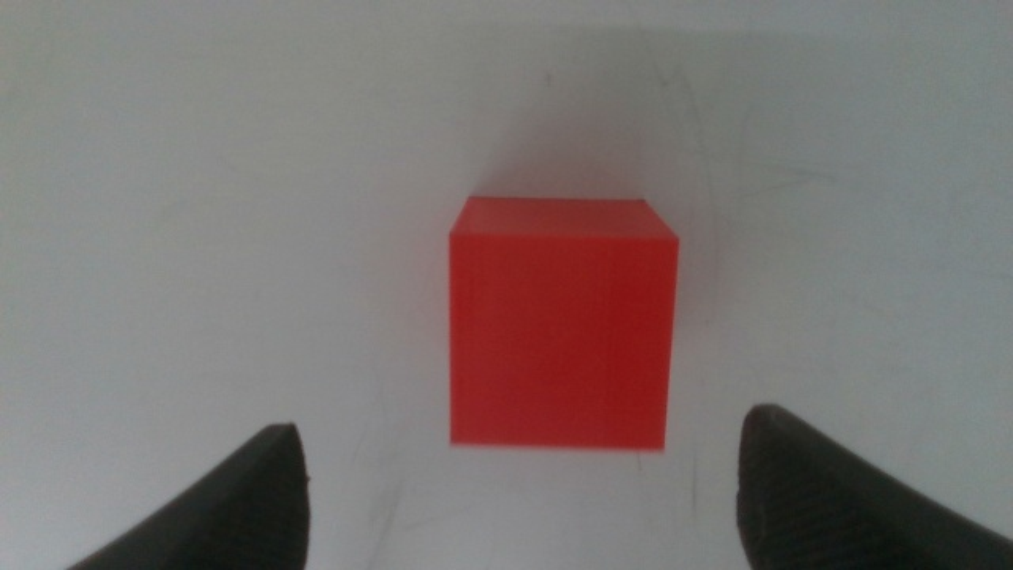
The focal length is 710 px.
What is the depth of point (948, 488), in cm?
22.2
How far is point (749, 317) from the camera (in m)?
0.209
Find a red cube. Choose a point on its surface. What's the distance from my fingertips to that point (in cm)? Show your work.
Where the fingertips would meet: at (536, 460), depth ~ 11.9 cm
Red cube: at (561, 262), depth ~ 15.1 cm
Ahead = object depth - fingertip depth = 15.1 - 11.9 = 3.2 cm
Right of the fingertips ~ 0.6 cm
Down from the fingertips ~ -3.4 cm
Distance = sqrt(ahead**2 + right**2 + down**2) = sqrt(3.2**2 + 0.6**2 + (-3.4)**2) = 4.7 cm
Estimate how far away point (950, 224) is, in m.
0.201
